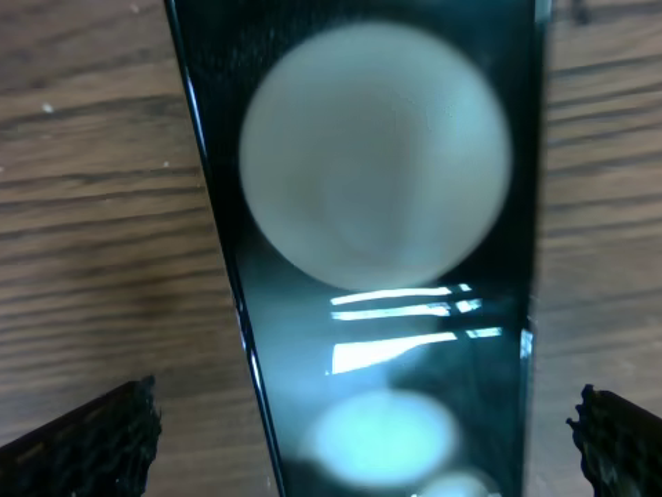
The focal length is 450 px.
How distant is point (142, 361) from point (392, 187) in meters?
0.082

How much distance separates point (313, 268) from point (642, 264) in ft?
0.264

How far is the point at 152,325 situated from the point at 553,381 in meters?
0.108

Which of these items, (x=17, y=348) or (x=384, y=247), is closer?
(x=384, y=247)

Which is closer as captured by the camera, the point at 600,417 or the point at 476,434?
the point at 600,417

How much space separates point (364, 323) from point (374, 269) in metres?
0.015

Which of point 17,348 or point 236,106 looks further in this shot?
point 17,348

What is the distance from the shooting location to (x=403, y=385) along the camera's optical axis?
115 mm

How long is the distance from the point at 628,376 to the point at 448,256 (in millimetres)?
65

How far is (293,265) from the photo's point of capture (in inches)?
4.15

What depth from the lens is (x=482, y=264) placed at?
0.102 metres

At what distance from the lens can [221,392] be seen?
127mm

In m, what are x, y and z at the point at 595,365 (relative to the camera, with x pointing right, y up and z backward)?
(0.072, -0.032, -0.115)

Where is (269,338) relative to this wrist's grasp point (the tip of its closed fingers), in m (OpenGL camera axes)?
(-0.023, 0.011, -0.019)

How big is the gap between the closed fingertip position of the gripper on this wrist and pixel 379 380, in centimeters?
2.1

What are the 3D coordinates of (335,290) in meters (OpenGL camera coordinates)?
(0.001, -0.010, -0.107)

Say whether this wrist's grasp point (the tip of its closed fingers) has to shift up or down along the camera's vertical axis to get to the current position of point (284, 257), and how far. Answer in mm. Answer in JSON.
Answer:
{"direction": "up", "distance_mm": 32}

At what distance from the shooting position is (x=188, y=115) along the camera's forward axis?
0.100 m

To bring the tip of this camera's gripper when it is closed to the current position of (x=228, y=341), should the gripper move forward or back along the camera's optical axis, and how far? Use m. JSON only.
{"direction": "forward", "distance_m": 0.026}

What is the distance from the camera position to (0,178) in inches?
4.29

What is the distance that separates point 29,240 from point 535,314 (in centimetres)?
12.6

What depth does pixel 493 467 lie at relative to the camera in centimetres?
12.5

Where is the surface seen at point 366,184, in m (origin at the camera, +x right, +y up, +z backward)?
(0.008, 0.014, -0.097)

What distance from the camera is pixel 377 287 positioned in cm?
10.5

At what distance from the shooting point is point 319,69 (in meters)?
0.089
